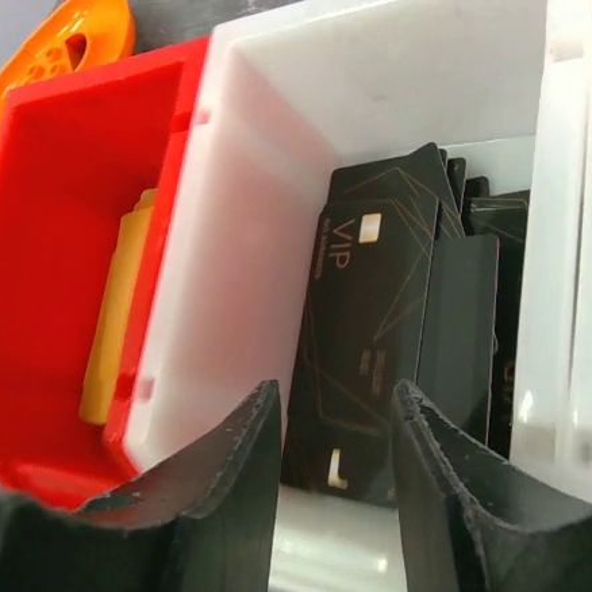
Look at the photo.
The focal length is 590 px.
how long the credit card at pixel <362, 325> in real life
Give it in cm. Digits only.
11.0
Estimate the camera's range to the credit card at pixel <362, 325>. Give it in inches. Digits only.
8.4
